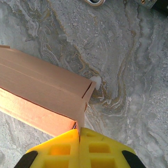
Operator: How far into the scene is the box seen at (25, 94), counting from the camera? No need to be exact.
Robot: It's roughly 10 centimetres from the lens.
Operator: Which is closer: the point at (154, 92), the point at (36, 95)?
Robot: The closer one is the point at (36, 95).
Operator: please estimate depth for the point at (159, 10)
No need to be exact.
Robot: Its depth is about 19 centimetres.
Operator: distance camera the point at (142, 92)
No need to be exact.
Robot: 21 centimetres or so.
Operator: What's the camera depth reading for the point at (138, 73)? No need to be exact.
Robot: Approximately 21 centimetres.
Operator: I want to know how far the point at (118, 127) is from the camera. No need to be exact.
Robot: About 21 centimetres.
